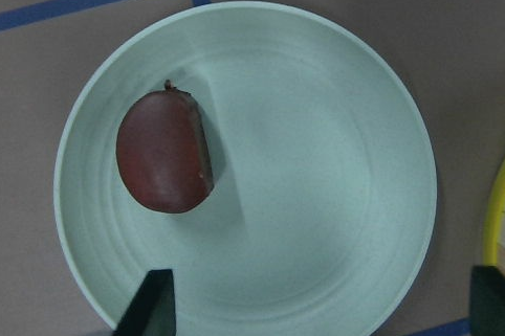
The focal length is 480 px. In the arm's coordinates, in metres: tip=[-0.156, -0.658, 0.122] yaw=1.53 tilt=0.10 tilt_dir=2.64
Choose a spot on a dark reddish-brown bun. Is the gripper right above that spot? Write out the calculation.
Dark reddish-brown bun: at (163, 163)
Spot straight below the gripper: (294, 203)
Offset right in the image ≈ -0.065 m
Offset up in the image ≈ 0.029 m
Image right, in the arm's axes = (cos(yaw), sin(yaw)) = (cos(1.53), sin(1.53)) = (0.041, 0.999)
Image up, in the arm's axes = (-sin(yaw), cos(yaw)) = (-0.999, 0.041)
Move = offset right × image right + offset up × image up = -0.065 × (0.041, 0.999) + 0.029 × (-0.999, 0.041) = (-0.032, -0.064) m
Target = tip + move = (-0.156, -0.658) + (-0.032, -0.064) = (-0.188, -0.722) m
Distance to move = √((-0.032)² + (-0.064)²) = 0.072 m
Lined up (within 0.02 m)? 0.072 ≥ 0.02, so no
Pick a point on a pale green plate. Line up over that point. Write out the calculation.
Pale green plate: at (342, 166)
Spot straight below the gripper: (294, 203)
Offset right in the image ≈ 0.027 m
Offset up in the image ≈ 0.021 m
Image right, in the arm's axes = (cos(yaw), sin(yaw)) = (cos(1.53), sin(1.53)) = (0.041, 0.999)
Image up, in the arm's axes = (-sin(yaw), cos(yaw)) = (-0.999, 0.041)
Move = offset right × image right + offset up × image up = 0.027 × (0.041, 0.999) + 0.021 × (-0.999, 0.041) = (-0.020, 0.028) m
Target = tip + move = (-0.156, -0.658) + (-0.020, 0.028) = (-0.176, -0.630) m
Distance to move = √((-0.020)² + 0.028²) = 0.034 m
Already lined up (within 0.02 m)? 0.034 ≥ 0.02, so no
